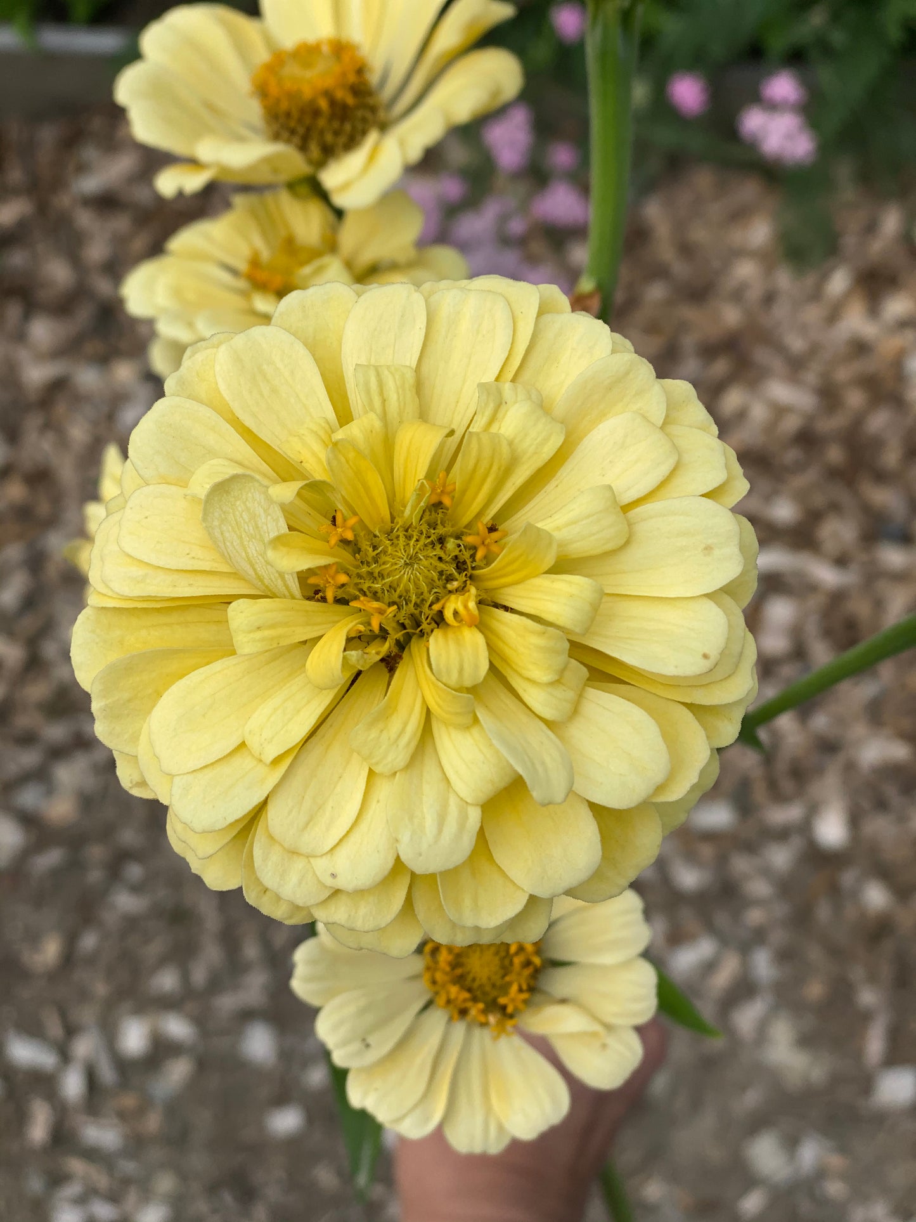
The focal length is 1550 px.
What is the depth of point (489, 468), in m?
0.218
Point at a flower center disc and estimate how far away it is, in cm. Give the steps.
Position in the image: (317, 98)
Edge pixels: (266, 60), (366, 134)
Size in pixels = √((366 − 266)² + (134 − 60)²) = 124 px
Real size ≈ 2.3 cm
Distance from the camera = focal length × real size / size in pixels = 1550 × 2.3 / 124 = 28.7 cm
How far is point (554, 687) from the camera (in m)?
0.212
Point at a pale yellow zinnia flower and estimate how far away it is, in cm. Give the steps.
Position in the image: (419, 609)
Edge pixels: (135, 789), (707, 418)
Size in pixels = √((707 − 135)² + (789 − 418)²) = 682 px
Real size ≈ 9.5 cm
Distance from the camera = focal length × real size / size in pixels = 1550 × 9.5 / 682 = 21.6 cm
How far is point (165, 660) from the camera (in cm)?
21.7
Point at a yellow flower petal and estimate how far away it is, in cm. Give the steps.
Position in the image: (326, 776)
Edge pixels: (295, 850), (378, 666)
Size in pixels = √((378 − 295)² + (850 − 666)²) = 202 px
Real size ≈ 2.8 cm
Distance from the camera = focal length × real size / size in pixels = 1550 × 2.8 / 202 = 21.5 cm
